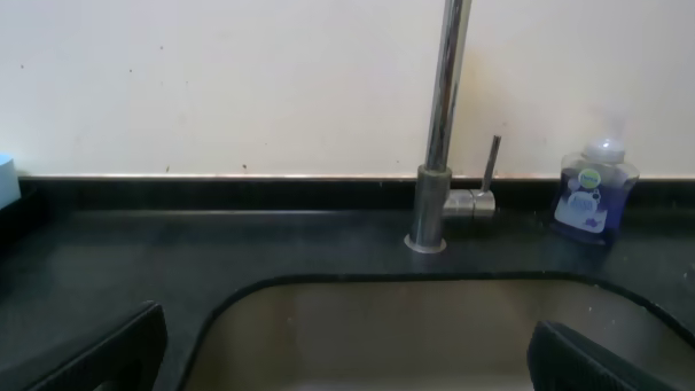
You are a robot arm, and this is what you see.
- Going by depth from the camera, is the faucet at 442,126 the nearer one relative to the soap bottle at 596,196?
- Yes.
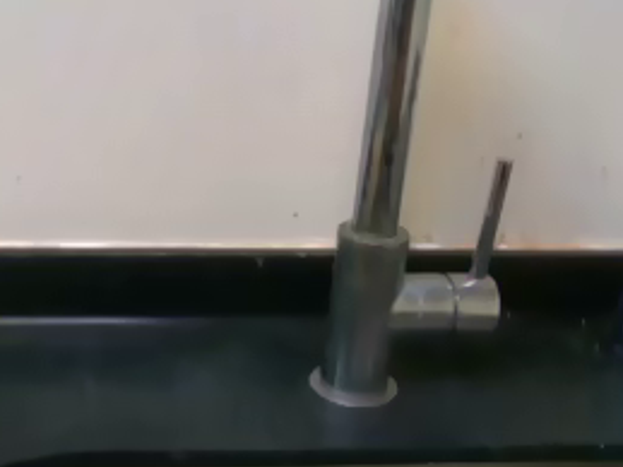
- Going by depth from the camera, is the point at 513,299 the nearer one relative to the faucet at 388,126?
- No.
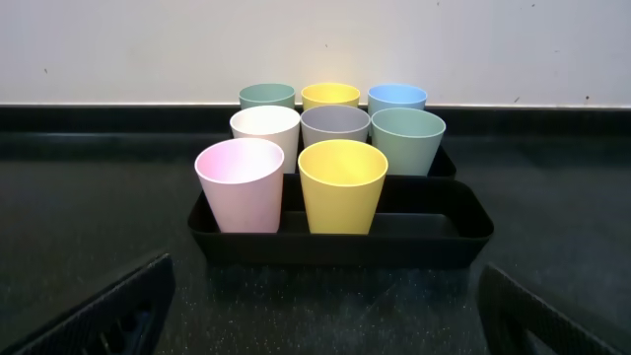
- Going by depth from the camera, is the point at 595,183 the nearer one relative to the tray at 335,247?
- No.
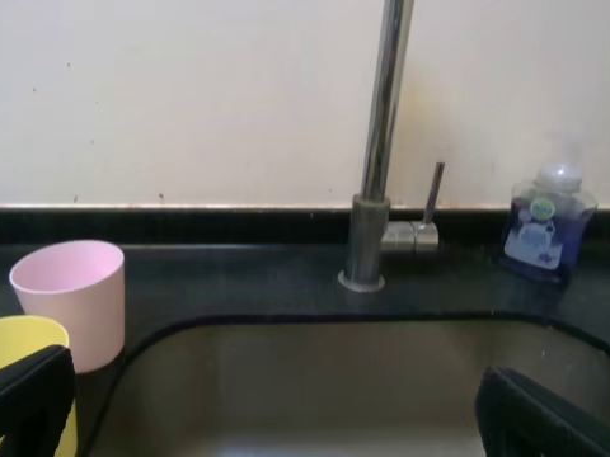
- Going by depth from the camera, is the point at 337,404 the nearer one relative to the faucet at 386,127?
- Yes.
